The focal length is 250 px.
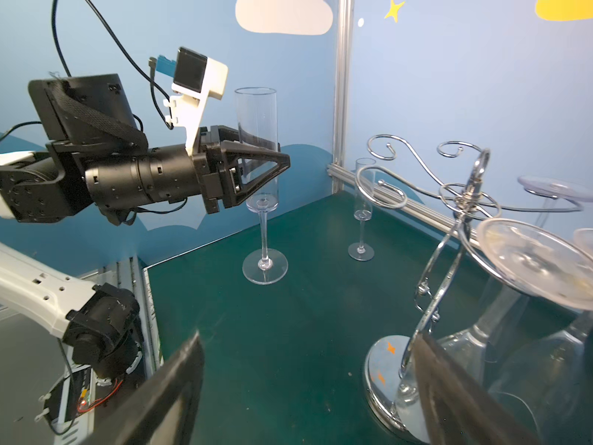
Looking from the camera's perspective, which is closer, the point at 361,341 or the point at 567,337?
the point at 567,337

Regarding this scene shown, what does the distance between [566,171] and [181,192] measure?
0.665 metres

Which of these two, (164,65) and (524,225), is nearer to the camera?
(524,225)

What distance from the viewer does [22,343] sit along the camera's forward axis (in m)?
0.518

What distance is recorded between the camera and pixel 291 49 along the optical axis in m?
0.708

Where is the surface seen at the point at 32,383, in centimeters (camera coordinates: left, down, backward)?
(44.6, 25.3, -45.8)

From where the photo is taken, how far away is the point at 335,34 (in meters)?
0.762

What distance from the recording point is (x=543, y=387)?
0.800ft

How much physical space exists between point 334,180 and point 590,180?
2.248 ft

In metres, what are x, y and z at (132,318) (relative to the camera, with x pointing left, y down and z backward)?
(0.260, 0.141, -0.418)

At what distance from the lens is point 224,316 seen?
550mm

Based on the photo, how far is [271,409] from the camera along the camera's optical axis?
16.04 inches

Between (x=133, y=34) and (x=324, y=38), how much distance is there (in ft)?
1.702

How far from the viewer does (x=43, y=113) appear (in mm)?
223

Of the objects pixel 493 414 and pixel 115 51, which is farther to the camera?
pixel 115 51

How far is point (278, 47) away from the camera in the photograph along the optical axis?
686mm

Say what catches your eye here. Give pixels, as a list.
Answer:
- chrome wine glass rack (441, 247)

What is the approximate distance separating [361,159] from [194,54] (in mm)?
747
